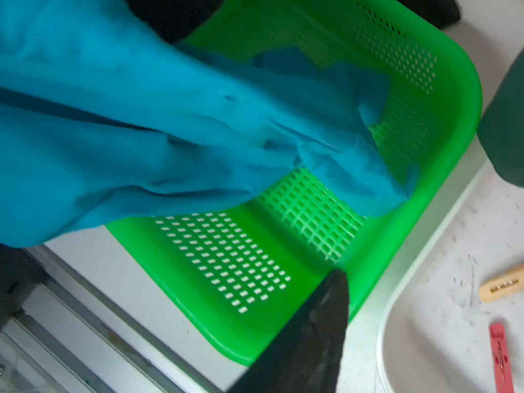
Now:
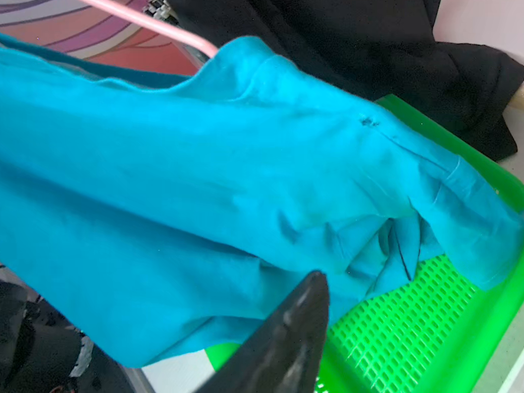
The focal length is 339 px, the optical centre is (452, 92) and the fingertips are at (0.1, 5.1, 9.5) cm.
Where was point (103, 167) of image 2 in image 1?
out of view
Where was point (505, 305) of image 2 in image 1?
[439, 166]
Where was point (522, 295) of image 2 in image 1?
[456, 157]
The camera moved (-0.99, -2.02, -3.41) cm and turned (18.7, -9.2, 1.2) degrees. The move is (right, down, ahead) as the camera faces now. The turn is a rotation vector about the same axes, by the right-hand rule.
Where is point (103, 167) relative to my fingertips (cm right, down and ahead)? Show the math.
Same point in image 1: out of view, so can't triangulate
Depth ≈ 19.9 cm
Right of the camera ≈ -20.5 cm
Down from the camera ≈ 4.1 cm
From the fingertips = (right, down, depth) - fingertips = (-20.5, 4.1, 19.9) - (0.1, 5.1, 9.5) = (-20.6, -1.0, 10.4) cm
Between the fingers? no
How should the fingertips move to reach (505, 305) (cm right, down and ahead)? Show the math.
Same point in image 1: (439, 166)
Lens distortion: small
With the camera's turn undone = (439, 166) rotated by (-18.7, 9.2, -1.2) degrees = (499, 297)
Parallax in y = 297 - 305 = -8 px, too small to triangulate
Depth ≈ 27.6 cm
Right of the camera ≈ 4.3 cm
Down from the camera ≈ 16.2 cm
From the fingertips = (right, down, depth) - fingertips = (4.3, 16.2, 27.6) - (0.1, 5.1, 9.5) = (4.2, 11.1, 18.1) cm
Between the fingers? no
